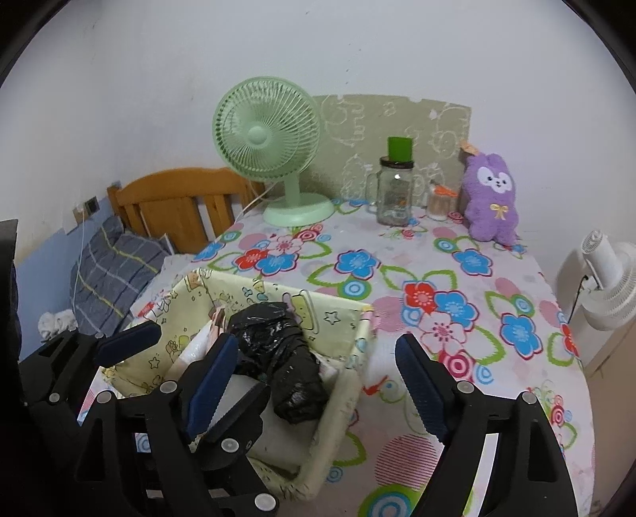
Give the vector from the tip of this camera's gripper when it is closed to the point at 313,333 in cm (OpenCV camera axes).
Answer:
(-0.4, 2.0, 9.4)

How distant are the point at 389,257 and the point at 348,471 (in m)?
0.34

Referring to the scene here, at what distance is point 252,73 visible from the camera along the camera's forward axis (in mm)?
483

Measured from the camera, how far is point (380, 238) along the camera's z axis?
1.515 ft

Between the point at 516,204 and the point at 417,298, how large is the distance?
47.1 cm

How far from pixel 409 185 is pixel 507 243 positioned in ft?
0.83

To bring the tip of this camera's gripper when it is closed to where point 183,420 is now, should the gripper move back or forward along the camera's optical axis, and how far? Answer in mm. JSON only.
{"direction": "back", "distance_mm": 68}

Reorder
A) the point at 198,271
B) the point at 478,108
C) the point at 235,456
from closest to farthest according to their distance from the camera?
the point at 235,456 < the point at 198,271 < the point at 478,108

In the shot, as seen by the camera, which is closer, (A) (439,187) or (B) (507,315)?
(B) (507,315)

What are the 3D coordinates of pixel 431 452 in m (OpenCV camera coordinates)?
(0.105, 0.164, 0.161)

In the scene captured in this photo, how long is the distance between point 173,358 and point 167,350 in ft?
0.04

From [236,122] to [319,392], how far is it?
44.2 cm

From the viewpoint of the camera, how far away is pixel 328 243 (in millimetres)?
462

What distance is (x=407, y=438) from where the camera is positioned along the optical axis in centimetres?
17.8

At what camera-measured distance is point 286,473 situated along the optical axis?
0.12 meters

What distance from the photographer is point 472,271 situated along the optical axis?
36.0 centimetres

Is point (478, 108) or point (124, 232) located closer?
point (478, 108)

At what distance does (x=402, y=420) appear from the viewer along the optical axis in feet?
0.64

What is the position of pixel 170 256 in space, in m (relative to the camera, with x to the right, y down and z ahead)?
(-0.469, -0.051, 0.691)

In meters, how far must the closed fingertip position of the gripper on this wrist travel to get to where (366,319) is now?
0.06

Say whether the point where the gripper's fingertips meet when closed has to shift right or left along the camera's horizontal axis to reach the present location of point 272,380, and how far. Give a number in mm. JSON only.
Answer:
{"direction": "left", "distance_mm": 32}

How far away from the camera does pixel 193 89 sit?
1.768 feet

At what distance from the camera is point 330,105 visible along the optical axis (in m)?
0.50

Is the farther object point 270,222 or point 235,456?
point 270,222

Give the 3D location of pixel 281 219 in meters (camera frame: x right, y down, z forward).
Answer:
(-0.077, -0.119, 0.536)

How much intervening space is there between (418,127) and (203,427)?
0.64 meters

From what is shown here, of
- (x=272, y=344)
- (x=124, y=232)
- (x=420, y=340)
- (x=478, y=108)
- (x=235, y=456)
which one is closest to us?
(x=235, y=456)
